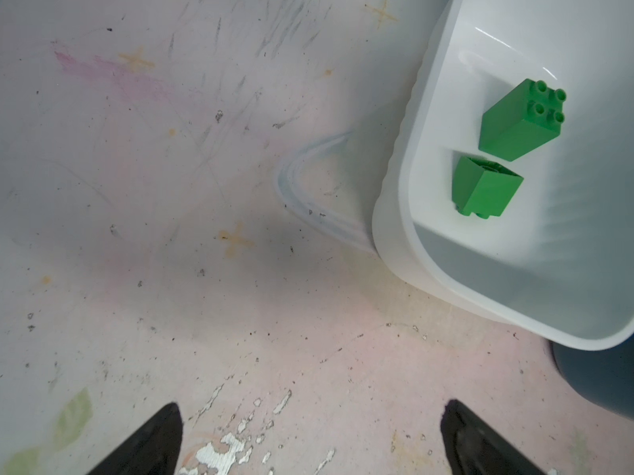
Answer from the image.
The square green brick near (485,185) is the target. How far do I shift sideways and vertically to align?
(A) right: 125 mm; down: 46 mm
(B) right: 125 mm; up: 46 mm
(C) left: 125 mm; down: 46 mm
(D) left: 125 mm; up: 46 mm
B
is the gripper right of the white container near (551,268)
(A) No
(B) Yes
A
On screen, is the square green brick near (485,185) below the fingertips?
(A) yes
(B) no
B
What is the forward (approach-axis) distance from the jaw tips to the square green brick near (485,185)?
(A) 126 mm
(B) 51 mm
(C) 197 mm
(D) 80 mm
A
